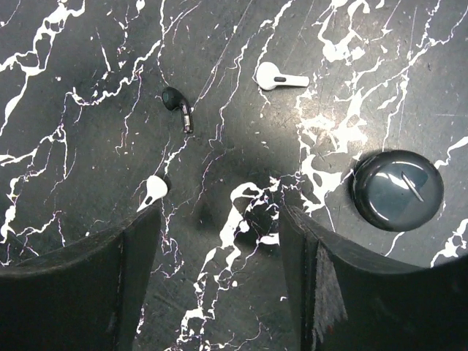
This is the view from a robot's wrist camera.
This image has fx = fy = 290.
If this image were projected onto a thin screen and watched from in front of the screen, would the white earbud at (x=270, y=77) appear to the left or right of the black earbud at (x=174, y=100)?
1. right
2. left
1. right
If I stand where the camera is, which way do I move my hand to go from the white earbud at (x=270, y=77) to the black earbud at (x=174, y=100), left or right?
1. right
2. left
2. left
